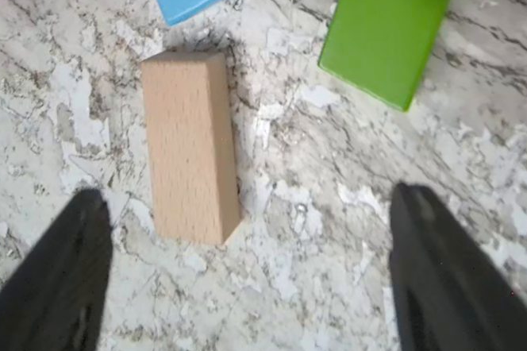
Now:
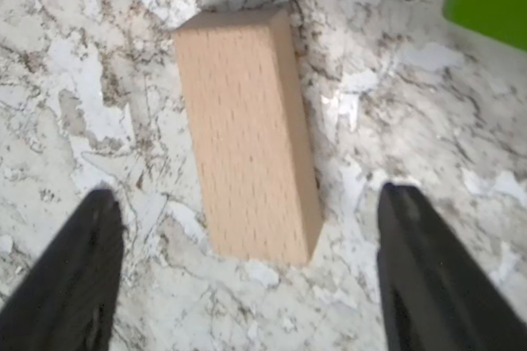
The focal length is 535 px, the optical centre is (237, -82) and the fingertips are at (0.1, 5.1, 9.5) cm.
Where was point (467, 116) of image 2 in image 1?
[341, 142]
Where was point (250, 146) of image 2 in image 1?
[187, 150]
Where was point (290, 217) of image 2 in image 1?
[211, 209]
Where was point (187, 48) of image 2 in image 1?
[149, 75]
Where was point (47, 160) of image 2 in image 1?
[42, 160]
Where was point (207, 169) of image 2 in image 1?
[157, 169]
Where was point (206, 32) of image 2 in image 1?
[163, 64]
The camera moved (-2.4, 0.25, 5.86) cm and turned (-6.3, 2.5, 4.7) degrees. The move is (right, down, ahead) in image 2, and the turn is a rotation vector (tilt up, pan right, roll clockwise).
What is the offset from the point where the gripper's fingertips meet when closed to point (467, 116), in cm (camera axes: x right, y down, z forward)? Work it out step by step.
Match in image 1: (341, 142)
Lens distortion: small
Corrected for the turn = (341, 142) rotated by (6.3, -2.5, -4.7) degrees = (328, 66)
Shift in x = 328 − 467 = -139 px
Pixels from centre = 328 − 237 = 91 px
Depth = (focal length × move right − pixels from centre × move ahead) ÷ shift = (535 × (-2.4) − 91 × 5.86) ÷ (-139) = (-1284 − 533.26) ÷ (-139) = -1817.26 ÷ (-139) = 13.1 cm
Right of the camera ≈ 5.6 cm
Down from the camera ≈ 4.5 cm
From the fingertips = (right, down, depth) − fingertips = (5.6, 4.5, 13.1) − (0.1, 5.1, 9.5) = (5.5, -0.6, 3.6) cm
Between the fingers? no
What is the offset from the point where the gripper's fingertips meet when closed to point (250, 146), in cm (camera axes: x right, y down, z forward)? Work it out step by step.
Match in image 1: (187, 150)
Lens distortion: small
Corrected for the turn = (187, 150) rotated by (6.3, -2.5, -4.7) degrees = (182, 88)
Shift in x = 182 − 250 = -68 px
Pixels from centre = 182 − 237 = -55 px
Depth = (focal length × move right − pixels from centre × move ahead) ÷ shift = (535 × (-2.4) − (-55) × 5.86) ÷ (-68) = (-1284 − (-322.3)) ÷ (-68) = -961.7 ÷ (-68) = 14.1 cm
Right of the camera ≈ 0.3 cm
Down from the camera ≈ 5.6 cm
From the fingertips = (right, down, depth) − fingertips = (0.3, 5.6, 14.1) − (0.1, 5.1, 9.5) = (0.2, 0.5, 4.6) cm
Between the fingers? no
